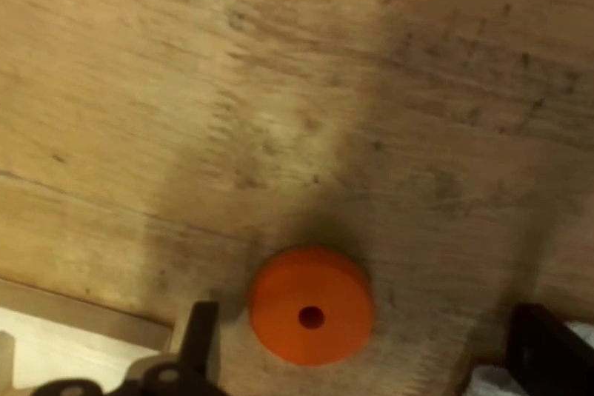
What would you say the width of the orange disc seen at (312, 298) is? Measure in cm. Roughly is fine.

4

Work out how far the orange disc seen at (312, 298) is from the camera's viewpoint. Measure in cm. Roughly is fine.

15

